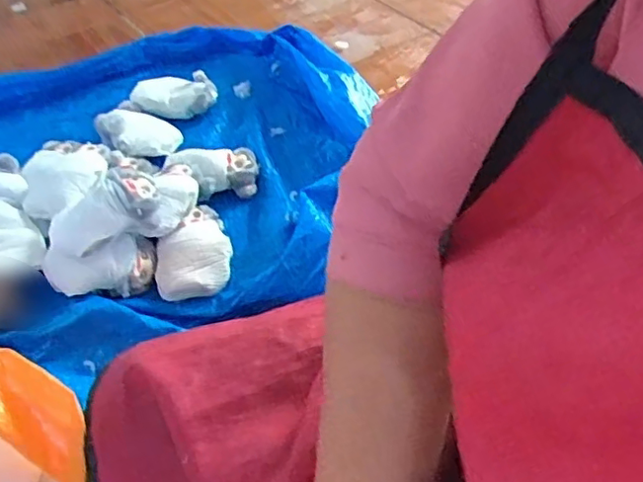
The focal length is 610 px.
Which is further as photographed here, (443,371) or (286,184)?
(286,184)

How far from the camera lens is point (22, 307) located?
1.003m

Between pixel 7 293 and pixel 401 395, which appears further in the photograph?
pixel 7 293

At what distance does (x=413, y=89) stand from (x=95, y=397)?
0.356 metres

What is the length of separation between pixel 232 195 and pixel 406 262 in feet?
2.669

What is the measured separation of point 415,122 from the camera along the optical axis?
295mm

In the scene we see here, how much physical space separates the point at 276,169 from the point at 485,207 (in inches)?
36.15

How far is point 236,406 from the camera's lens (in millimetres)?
433

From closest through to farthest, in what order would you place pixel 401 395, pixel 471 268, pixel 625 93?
pixel 625 93, pixel 471 268, pixel 401 395

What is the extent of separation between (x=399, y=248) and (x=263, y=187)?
81.6 cm

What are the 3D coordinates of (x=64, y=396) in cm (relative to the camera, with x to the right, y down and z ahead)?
(-23.1, 14.0, 55.2)

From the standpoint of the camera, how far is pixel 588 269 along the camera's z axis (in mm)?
193

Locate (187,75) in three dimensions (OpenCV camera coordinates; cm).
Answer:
(-27.7, -34.1, 126.3)

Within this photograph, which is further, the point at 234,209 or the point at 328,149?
the point at 328,149

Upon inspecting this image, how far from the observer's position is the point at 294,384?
1.445 ft

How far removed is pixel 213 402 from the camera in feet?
1.428

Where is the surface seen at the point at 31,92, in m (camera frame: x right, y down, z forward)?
(-0.564, -0.289, 1.191)

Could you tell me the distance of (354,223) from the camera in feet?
1.092

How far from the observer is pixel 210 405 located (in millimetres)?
434

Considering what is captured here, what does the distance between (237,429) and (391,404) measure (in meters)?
0.158

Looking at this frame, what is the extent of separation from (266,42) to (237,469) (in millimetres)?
1119

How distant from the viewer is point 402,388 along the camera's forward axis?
301 millimetres

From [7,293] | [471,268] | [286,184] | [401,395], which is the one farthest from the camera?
[286,184]
